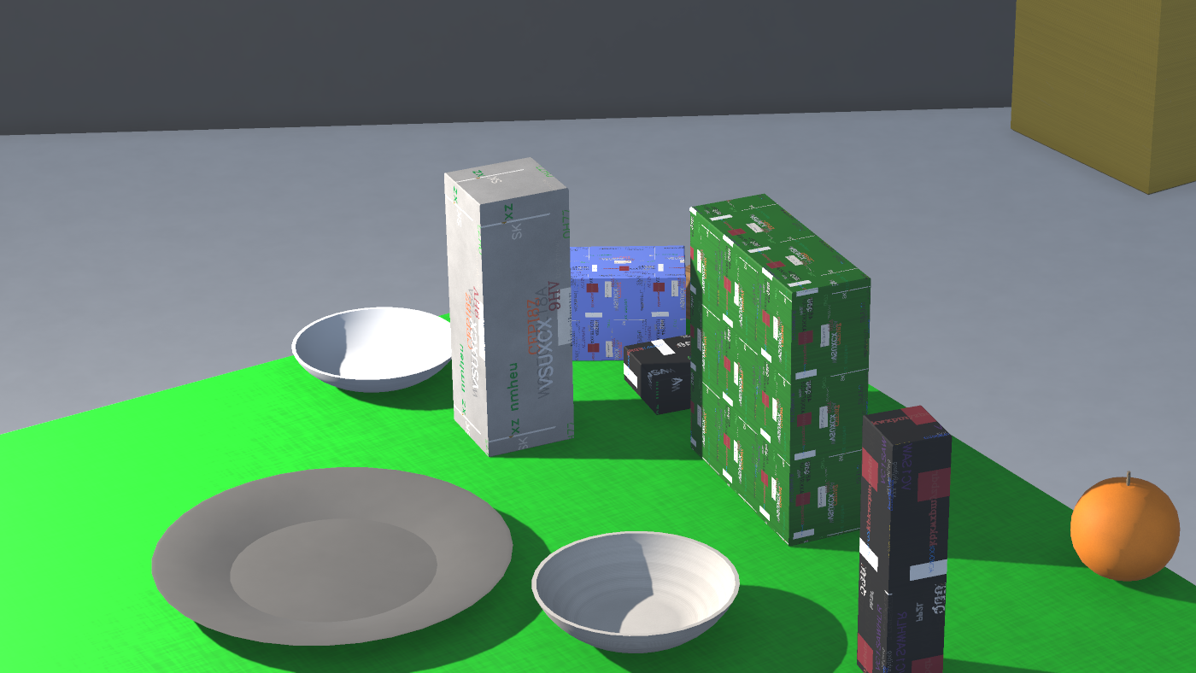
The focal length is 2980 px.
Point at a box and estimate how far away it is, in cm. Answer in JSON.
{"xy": [625, 298], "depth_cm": 234.9}
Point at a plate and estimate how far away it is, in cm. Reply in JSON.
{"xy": [331, 556], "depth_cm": 208.8}
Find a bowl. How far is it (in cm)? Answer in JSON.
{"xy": [636, 589], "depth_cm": 203.7}
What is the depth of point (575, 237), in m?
4.824
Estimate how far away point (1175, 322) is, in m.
4.496
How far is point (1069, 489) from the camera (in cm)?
402.5
